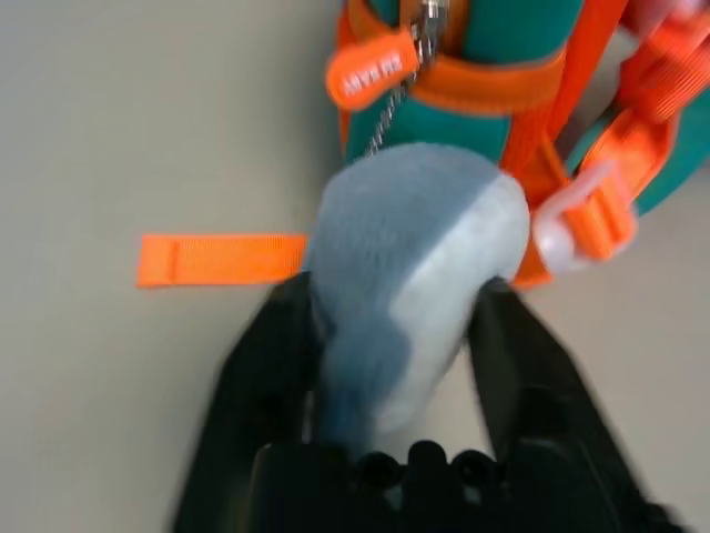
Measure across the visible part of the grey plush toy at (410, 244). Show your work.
Physical span ≈ 7.5 cm
Opposite edges: (320, 379), (472, 153)
Span in the image = sqrt((472 - 320)^2 + (379 - 153)^2) = 272 px
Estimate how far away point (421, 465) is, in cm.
6.4
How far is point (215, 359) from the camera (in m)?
0.183
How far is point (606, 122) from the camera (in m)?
0.171
